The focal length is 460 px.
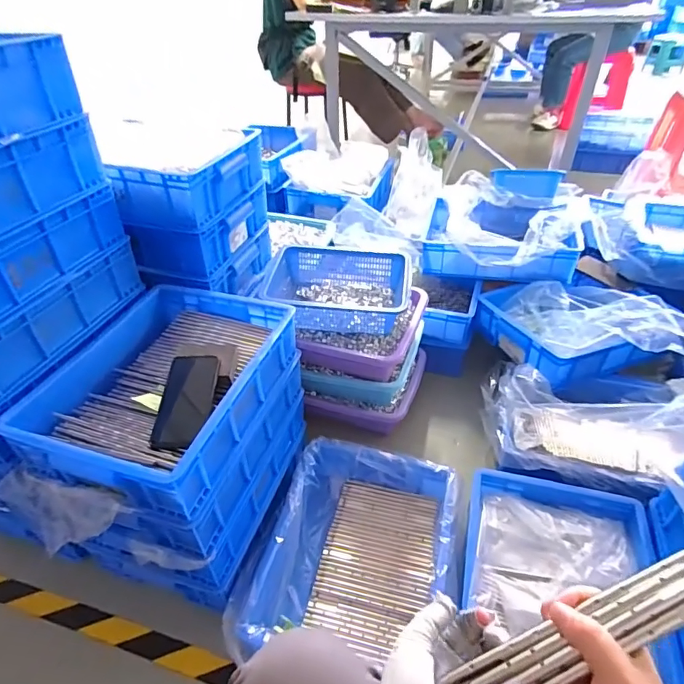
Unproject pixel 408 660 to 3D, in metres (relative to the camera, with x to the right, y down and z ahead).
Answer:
(0.047, 0.227, 0.319)

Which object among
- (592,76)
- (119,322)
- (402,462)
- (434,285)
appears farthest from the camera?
(592,76)

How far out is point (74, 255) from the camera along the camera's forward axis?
76.3 centimetres

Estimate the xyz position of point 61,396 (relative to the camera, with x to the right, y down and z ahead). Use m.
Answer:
(-0.456, 0.089, 0.739)

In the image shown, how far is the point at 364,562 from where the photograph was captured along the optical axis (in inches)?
34.10

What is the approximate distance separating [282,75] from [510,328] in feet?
5.987

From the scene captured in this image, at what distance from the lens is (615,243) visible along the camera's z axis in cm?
135.6

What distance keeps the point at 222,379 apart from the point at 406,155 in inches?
51.55

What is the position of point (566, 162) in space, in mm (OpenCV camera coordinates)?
(862, -689, 1835)

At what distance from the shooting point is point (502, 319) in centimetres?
117.8

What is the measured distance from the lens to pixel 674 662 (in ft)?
2.151

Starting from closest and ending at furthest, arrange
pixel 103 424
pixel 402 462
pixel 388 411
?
pixel 103 424
pixel 402 462
pixel 388 411

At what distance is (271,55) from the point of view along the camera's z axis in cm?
222.2

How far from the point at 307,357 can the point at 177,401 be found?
394 millimetres

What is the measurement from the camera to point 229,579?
2.534 ft

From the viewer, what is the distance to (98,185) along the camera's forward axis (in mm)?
777

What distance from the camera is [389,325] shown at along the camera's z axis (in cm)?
96.9

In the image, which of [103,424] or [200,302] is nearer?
[103,424]

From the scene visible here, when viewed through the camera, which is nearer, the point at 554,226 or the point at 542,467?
the point at 542,467

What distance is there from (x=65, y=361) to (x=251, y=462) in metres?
0.352

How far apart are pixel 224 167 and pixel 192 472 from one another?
1.959 feet

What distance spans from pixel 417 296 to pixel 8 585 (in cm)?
104.3

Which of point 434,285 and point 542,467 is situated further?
point 434,285
